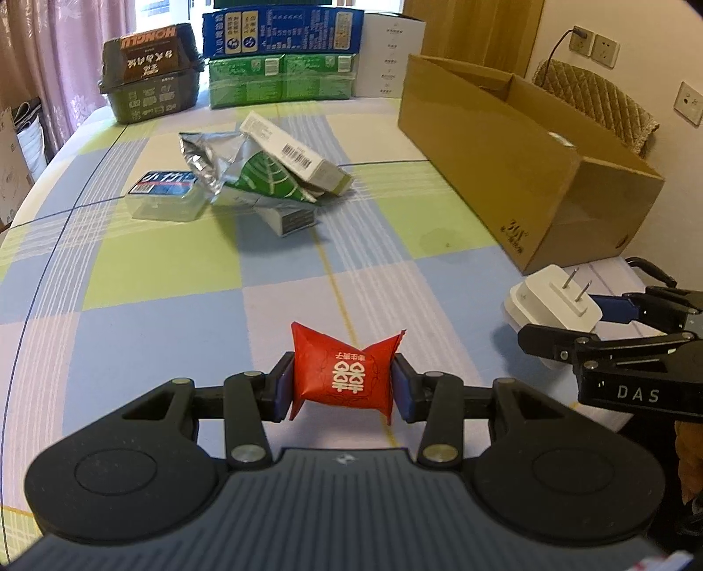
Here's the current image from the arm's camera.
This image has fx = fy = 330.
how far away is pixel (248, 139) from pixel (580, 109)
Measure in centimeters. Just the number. 89.1
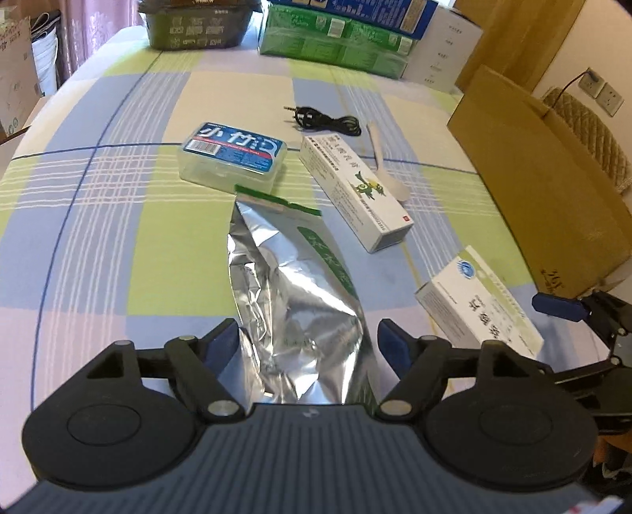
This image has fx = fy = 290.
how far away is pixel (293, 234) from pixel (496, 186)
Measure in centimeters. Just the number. 32.5
